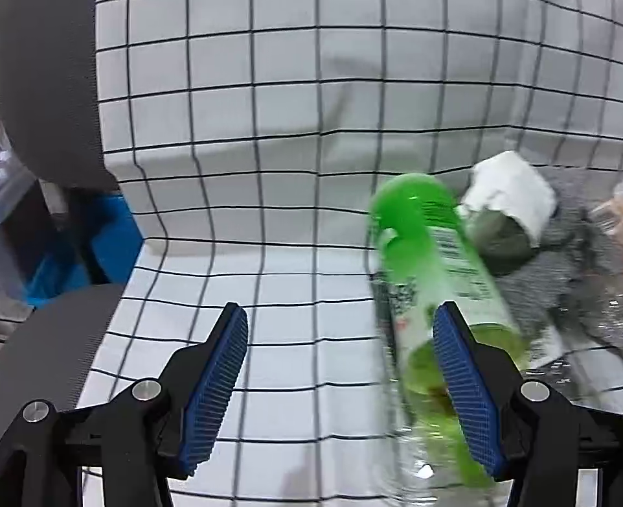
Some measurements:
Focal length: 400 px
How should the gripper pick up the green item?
Close the fingers gently around its sides so that it isn't crushed or knocked away.
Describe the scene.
A two-fingered gripper with blue ridged pads reaches over a white cloth with dark grid lines. A green bottle lies on the right, next to clear plastic and some grey and white items. A dark grey surface and something bright blue are visible on the left.
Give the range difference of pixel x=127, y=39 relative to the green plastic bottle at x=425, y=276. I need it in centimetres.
3.3
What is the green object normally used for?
It looks like a bottle, which is normally used to hold liquid.
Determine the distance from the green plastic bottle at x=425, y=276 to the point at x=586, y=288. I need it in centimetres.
14.4
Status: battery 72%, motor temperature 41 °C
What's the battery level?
72%
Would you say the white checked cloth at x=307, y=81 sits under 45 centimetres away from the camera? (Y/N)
Y.
